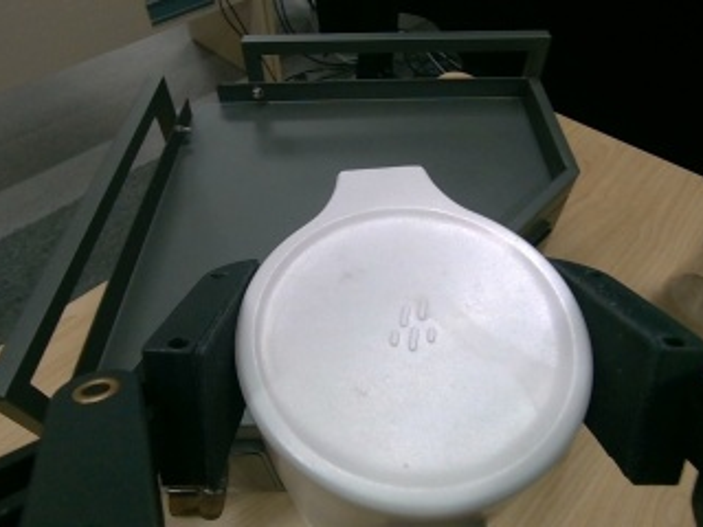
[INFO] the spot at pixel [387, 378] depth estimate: 7.6 cm.
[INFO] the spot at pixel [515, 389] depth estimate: 7.5 cm.
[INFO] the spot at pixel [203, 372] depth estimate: 6.9 cm.
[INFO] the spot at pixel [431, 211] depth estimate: 9.6 cm.
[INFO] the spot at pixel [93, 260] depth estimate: 133.2 cm.
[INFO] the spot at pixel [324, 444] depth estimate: 6.9 cm.
